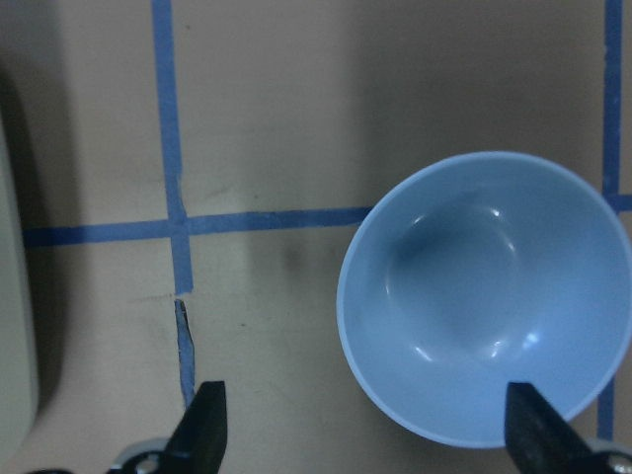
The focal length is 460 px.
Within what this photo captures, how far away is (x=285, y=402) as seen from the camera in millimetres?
265

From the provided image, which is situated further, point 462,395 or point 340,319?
point 462,395

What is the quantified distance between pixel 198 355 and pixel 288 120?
5.52 inches

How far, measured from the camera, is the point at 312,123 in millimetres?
246

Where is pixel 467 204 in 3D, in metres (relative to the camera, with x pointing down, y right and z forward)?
(-0.018, 0.078, 0.240)

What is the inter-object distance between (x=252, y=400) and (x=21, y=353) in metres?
0.122

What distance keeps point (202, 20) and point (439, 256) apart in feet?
0.581

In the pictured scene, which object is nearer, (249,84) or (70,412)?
(249,84)

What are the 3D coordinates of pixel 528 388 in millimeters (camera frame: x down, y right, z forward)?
(45, 63, 138)

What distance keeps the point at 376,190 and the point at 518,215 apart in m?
0.074

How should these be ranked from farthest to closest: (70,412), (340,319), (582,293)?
(70,412) > (582,293) > (340,319)

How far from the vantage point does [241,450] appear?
10.57 inches

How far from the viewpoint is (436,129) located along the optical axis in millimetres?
247

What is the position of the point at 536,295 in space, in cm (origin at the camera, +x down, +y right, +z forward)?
(3.0, 11.7, 24.6)

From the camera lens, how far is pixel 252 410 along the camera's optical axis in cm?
26.5

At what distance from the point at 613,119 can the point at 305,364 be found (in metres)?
0.217

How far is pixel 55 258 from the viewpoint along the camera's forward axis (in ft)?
0.827

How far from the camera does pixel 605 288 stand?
0.720 ft

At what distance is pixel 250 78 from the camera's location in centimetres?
24.2

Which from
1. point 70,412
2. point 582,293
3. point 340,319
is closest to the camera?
point 340,319

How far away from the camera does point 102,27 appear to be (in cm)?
23.8

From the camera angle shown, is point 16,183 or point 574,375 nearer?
point 574,375

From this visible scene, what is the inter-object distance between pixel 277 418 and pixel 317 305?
71 mm
